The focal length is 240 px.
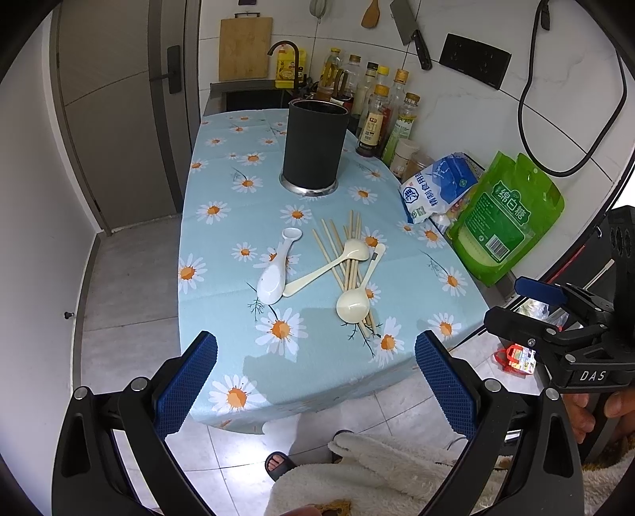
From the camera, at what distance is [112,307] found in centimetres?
105.9

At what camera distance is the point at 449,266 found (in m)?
0.39

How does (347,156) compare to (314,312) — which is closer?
(314,312)

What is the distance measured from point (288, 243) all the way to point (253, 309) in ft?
0.37

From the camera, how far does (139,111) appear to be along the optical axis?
2.809ft

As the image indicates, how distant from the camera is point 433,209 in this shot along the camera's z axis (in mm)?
440

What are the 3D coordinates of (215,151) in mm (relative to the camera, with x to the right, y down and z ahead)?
(-256, -284, 522)

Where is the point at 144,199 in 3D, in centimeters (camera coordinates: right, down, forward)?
(-118.4, -44.4, 131.0)

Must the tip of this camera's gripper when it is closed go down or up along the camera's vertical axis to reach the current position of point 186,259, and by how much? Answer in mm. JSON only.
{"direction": "up", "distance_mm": 43}

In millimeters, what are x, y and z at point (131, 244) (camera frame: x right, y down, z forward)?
(-1303, -144, 1341)

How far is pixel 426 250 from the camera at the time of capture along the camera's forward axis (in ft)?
1.34

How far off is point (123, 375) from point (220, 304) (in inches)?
46.01

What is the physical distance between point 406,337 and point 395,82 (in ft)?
1.90

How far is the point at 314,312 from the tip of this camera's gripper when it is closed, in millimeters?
177

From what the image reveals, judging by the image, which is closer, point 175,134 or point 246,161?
point 246,161

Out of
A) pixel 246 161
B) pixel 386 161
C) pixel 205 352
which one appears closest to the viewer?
pixel 205 352

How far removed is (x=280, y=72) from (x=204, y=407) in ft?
4.43

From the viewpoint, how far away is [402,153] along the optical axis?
49.4 centimetres

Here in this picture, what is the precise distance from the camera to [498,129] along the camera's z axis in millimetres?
307

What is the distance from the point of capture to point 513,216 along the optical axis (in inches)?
12.02

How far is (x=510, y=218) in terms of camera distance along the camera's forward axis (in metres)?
0.31

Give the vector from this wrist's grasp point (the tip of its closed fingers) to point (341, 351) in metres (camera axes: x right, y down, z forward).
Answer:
(0.027, 0.067, 0.148)

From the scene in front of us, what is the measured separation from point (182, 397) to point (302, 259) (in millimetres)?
290

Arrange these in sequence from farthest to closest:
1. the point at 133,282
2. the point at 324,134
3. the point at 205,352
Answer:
the point at 133,282 > the point at 324,134 > the point at 205,352

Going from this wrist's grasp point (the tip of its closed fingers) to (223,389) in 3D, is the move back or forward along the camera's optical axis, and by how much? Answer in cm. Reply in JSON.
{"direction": "forward", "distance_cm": 9.8}

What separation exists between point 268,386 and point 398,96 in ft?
2.10

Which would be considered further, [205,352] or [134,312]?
[134,312]
